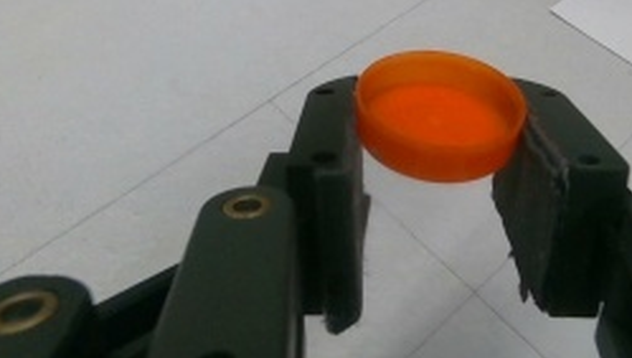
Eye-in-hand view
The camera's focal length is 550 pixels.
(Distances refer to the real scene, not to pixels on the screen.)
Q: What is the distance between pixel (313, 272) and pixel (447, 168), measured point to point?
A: about 1.0 in
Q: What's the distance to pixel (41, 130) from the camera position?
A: about 7.5 in
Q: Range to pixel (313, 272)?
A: about 3.1 in
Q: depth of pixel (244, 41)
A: about 8.1 in
